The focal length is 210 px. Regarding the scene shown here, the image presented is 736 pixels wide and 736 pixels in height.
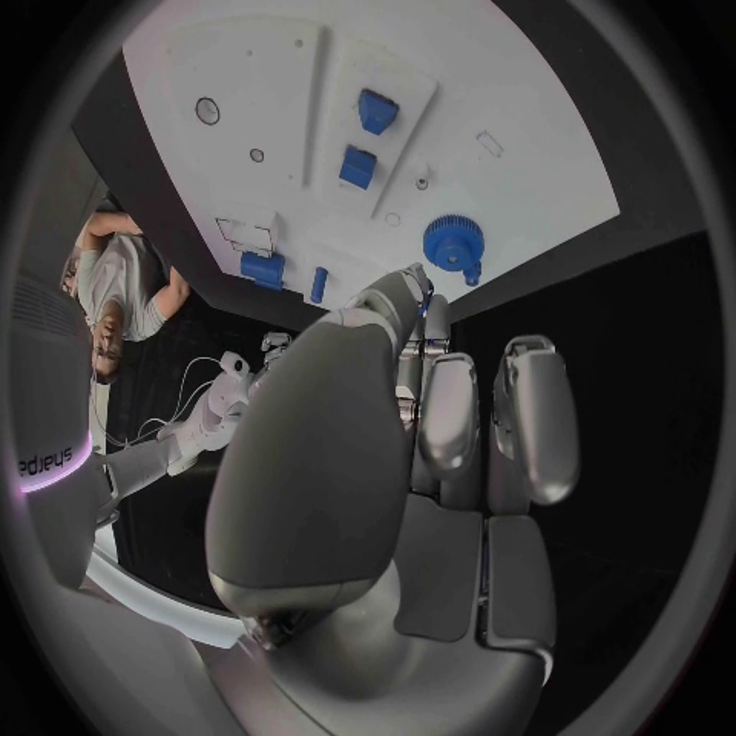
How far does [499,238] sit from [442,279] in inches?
3.66

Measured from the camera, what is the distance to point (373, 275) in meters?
0.255

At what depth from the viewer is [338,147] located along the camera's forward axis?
113 millimetres

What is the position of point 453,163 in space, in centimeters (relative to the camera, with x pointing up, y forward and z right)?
(12.0, 11.4, 6.0)

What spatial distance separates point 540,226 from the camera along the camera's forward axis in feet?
0.420

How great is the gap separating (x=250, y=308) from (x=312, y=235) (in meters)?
0.375

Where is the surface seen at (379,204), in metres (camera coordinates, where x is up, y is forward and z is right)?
(0.120, 0.165, 0.009)

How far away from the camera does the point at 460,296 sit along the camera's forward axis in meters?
0.270

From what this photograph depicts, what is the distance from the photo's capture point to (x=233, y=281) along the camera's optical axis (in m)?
0.357

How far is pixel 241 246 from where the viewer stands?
8.72 inches

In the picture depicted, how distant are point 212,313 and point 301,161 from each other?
46.71 inches

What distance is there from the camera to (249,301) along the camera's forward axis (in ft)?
1.467

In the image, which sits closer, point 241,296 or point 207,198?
point 207,198

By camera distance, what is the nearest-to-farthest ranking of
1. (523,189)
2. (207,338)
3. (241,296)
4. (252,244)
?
(523,189) → (252,244) → (241,296) → (207,338)

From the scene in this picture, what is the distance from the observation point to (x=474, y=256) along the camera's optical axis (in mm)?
175

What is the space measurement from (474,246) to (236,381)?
0.395m

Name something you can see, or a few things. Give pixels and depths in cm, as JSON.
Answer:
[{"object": "gear", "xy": [450, 244], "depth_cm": 16.6}]

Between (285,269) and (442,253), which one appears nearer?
(442,253)
